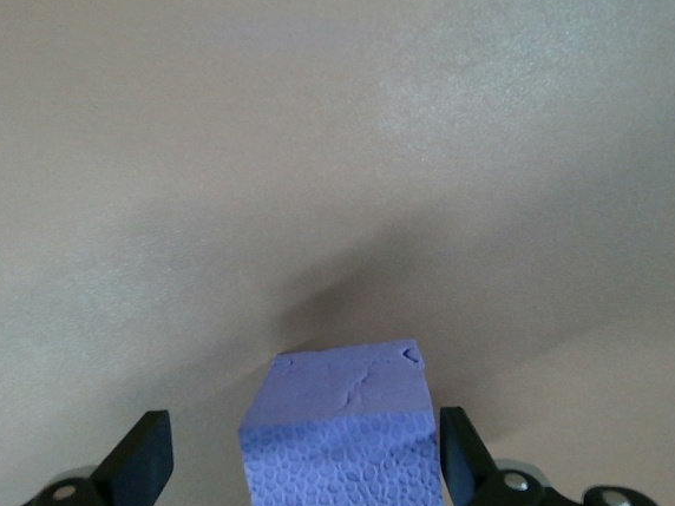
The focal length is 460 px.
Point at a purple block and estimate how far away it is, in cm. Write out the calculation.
Pixel: (338, 432)
Edges: (243, 454), (435, 431)
Span in pixels = √((435 − 243)² + (454 − 431)²) = 193 px
Actual span ≈ 5.7 cm
Depth = focal length × actual span / span in pixels = 460 × 5.7 / 193 = 13.6 cm
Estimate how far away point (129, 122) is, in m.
0.181
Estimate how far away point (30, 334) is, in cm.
20.0
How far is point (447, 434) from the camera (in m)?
0.136
